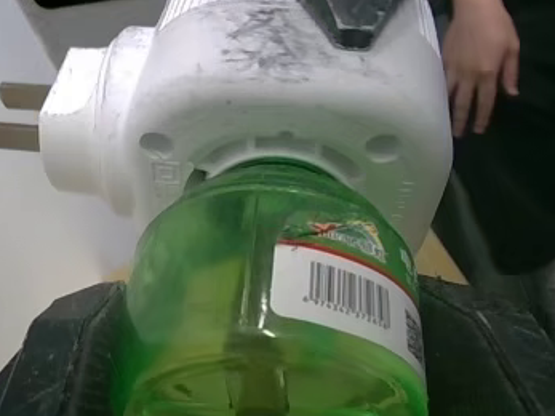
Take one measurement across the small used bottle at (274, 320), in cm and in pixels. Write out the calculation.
True size ≈ 3.7 cm
Edge pixels: (127, 320), (418, 320)
Size in pixels = 418 - 127 = 291 px
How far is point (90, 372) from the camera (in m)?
0.074
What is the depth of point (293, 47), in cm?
8.9
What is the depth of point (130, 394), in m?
0.079
